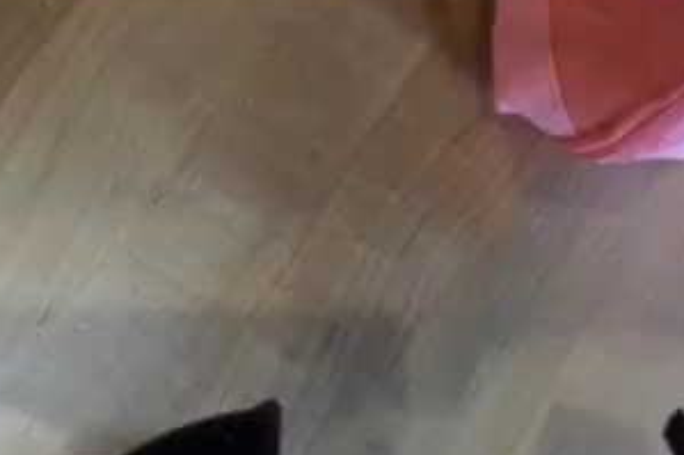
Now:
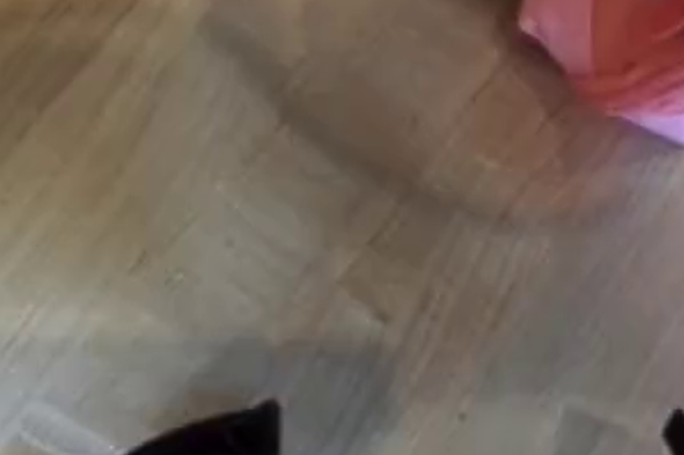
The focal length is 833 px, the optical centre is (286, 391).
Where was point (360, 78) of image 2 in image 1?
[259, 118]
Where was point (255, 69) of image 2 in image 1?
[154, 116]
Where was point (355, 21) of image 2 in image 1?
[253, 61]
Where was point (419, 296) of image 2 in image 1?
[324, 329]
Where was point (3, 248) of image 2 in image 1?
out of view
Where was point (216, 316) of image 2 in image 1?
[123, 362]
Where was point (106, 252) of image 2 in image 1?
[13, 306]
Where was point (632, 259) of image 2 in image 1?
[538, 280]
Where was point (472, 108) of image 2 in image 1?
[373, 140]
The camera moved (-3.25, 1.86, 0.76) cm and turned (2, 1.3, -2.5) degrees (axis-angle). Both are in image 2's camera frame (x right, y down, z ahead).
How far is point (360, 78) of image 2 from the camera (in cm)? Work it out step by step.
Same point in image 1: (259, 118)
Lens distortion: small
Corrected for the turn = (259, 118) rotated by (-2, -1.3, 2.5) degrees = (252, 148)
Disparity in x = 252 − 360 = -108 px
Pixels from centre = 252 − 286 = -34 px
Depth = (focal length × move right − pixels from centre × move ahead) / disparity = (833 × (-3.25) − (-34) × 0.76) / (-108) = (-2707.25 − (-25.84)) / (-108) = -2681.41 / (-108) = 24.8 cm
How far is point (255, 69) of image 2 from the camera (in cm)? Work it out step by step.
Same point in image 1: (154, 116)
Lens distortion: small
Corrected for the turn = (154, 116) rotated by (-2, -1.3, 2.5) degrees = (148, 141)
Disparity in x = 148 − 255 = -107 px
Pixels from centre = 148 − 286 = -138 px
Depth = (focal length × move right − pixels from centre × move ahead) / disparity = (833 × (-3.25) − (-138) × 0.76) / (-107) = (-2707.25 − (-104.88)) / (-107) = -2602.37 / (-107) = 24.3 cm
